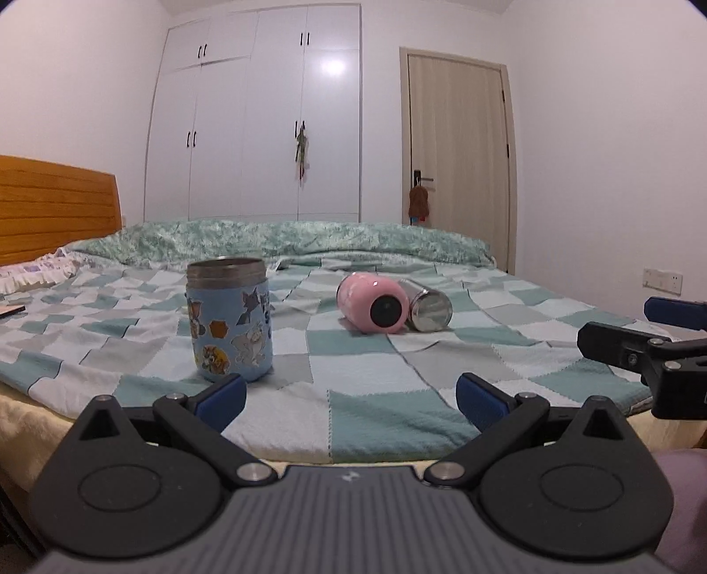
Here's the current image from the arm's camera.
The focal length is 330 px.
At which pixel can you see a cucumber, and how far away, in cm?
I don't see any cucumber in this image.
Locate a checked bedspread with one point.
354,375
